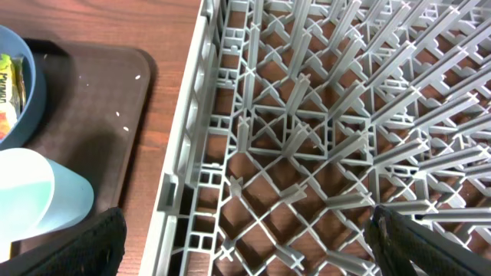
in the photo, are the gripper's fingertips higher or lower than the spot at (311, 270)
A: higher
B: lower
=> A
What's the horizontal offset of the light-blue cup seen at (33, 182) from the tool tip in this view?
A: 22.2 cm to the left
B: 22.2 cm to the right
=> A
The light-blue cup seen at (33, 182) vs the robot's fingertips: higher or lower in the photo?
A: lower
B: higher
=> B
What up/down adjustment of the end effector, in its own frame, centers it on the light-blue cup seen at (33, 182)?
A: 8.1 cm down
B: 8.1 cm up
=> A
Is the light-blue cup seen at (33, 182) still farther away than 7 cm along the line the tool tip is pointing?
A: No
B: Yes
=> B
